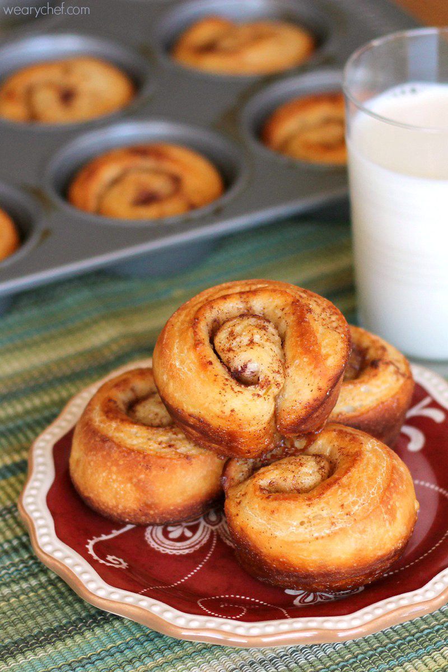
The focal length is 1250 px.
Of the two, the swirled cinnamon roll at (250, 365) and pixel (4, 229), the one nearest the camera is the swirled cinnamon roll at (250, 365).
The depth of pixel (287, 378) is 34.3 centimeters.
Of pixel (16, 376) and pixel (46, 521), the camera is farther from pixel (16, 376).
